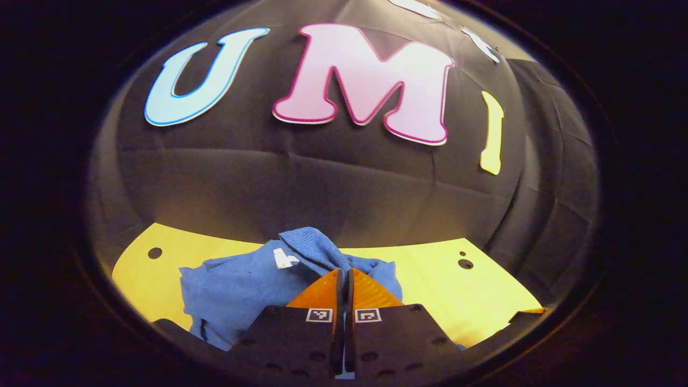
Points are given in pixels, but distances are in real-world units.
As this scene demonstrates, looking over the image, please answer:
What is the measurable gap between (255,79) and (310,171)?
248 mm

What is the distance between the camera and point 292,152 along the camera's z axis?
0.30 m

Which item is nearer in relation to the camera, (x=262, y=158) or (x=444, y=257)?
(x=262, y=158)

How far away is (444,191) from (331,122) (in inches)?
12.76

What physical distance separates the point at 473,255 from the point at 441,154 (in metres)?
0.40

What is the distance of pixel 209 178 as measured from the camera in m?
0.29

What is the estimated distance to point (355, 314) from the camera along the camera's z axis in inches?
2.71

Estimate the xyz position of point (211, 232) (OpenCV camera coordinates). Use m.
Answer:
(-0.358, 0.108, 0.357)

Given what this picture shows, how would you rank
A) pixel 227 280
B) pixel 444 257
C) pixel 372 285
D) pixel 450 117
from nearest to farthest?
1. pixel 372 285
2. pixel 227 280
3. pixel 450 117
4. pixel 444 257

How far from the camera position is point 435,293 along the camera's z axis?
0.940 ft

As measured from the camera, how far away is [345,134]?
29.7 cm

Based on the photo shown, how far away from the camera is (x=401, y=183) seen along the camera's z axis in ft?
1.17

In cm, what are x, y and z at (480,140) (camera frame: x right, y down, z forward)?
(37.8, -18.0, 33.7)

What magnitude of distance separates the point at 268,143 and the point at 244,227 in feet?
0.77

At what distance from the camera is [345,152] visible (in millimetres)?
312

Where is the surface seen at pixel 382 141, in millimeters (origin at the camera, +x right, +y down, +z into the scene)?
(75, -122, 311)

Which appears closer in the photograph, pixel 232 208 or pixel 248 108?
pixel 248 108

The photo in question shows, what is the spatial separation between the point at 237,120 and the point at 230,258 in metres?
0.33

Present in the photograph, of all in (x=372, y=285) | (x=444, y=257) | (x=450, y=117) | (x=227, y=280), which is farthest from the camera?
(x=444, y=257)

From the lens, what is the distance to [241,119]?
9.97 inches

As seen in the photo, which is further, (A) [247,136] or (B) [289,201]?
(B) [289,201]

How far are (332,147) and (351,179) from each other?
82 millimetres

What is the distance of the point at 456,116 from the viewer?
0.30 metres
